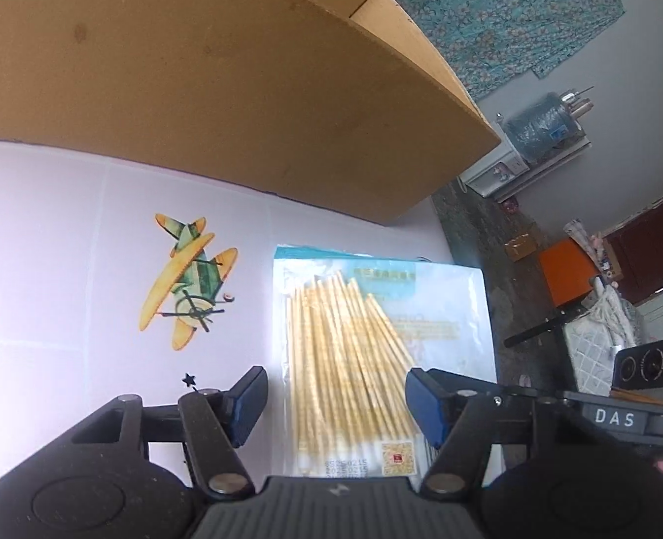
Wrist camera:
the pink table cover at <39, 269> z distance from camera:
11.8 centimeters.
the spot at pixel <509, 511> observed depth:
4.8 centimeters.
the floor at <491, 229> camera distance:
193.6 centimeters.
